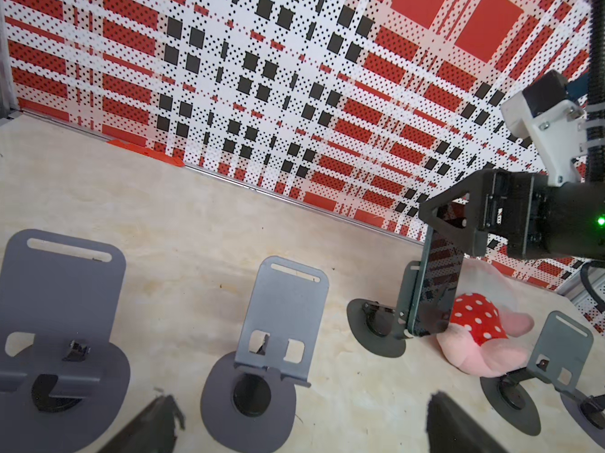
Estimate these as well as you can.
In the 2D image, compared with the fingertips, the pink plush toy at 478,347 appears higher.
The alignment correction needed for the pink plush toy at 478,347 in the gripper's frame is 21.6 cm right and 18.9 cm down.
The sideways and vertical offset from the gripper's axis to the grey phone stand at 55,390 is 14.1 cm left and 6.5 cm down.
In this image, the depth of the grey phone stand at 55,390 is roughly 17.6 cm.
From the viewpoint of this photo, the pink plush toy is 37.1 cm away.
